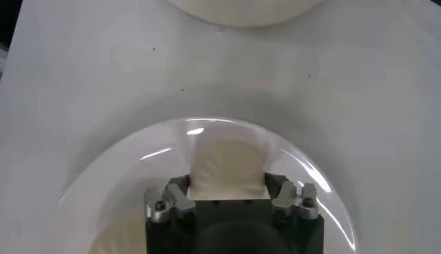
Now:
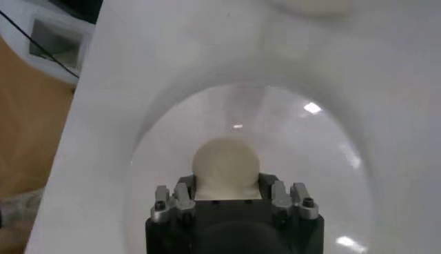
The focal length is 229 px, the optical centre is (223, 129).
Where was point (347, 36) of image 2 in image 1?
[299, 46]
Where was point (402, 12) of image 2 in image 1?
[355, 13]
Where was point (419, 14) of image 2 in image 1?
[374, 13]
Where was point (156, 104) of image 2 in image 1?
[82, 155]
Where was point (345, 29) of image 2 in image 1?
[295, 38]
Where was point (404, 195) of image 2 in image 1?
[400, 222]
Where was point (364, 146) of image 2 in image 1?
[340, 170]
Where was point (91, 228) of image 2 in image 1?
out of view
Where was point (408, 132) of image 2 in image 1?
[390, 145]
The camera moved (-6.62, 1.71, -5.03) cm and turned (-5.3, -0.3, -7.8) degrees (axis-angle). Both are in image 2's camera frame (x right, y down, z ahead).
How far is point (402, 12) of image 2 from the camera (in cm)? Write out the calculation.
Same point in image 1: (355, 13)
Lens distortion: small
Without the rotation = (355, 13) rotated by (5.3, 0.3, 7.8) degrees = (380, 5)
Disparity in x = 380 - 402 = -22 px
Pixels from centre = 380 - 223 = 157 px
Depth = (focal length × move right - pixels from centre × move ahead) / disparity = (229 × (-6.62) - 157 × (-5.03)) / (-22) = (-1515.98 - (-789.71)) / (-22) = -726.27 / (-22) = 33.0 cm
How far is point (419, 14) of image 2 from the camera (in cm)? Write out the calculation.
Same point in image 1: (374, 13)
Lens distortion: small
Without the rotation = (374, 13) rotated by (5.3, 0.3, 7.8) degrees = (400, 8)
Disparity in x = 400 - 419 = -19 px
Pixels from centre = 400 - 223 = 177 px
Depth = (focal length × move right - pixels from centre × move ahead) / disparity = (229 × (-6.62) - 177 × (-5.03)) / (-19) = (-1515.98 - (-890.31)) / (-19) = -625.67 / (-19) = 32.9 cm
